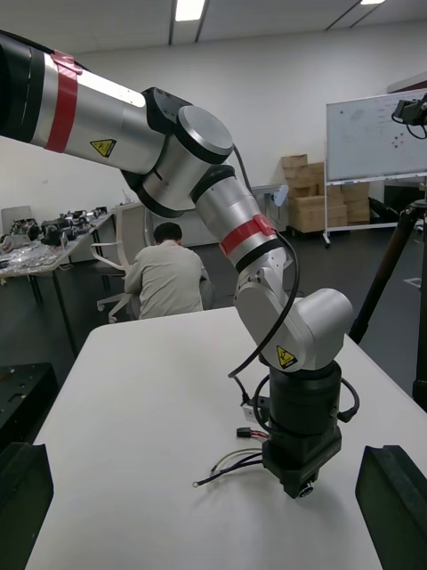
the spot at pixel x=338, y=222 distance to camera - 4.78 metres
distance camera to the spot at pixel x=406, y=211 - 1.00 metres
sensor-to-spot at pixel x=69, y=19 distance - 3.42 metres
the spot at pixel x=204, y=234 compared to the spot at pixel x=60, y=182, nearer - the spot at pixel x=60, y=182
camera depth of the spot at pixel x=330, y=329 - 0.39 metres
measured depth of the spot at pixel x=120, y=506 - 0.52 metres
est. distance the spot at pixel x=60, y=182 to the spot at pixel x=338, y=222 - 3.70 metres
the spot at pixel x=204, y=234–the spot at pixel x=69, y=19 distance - 2.82 metres
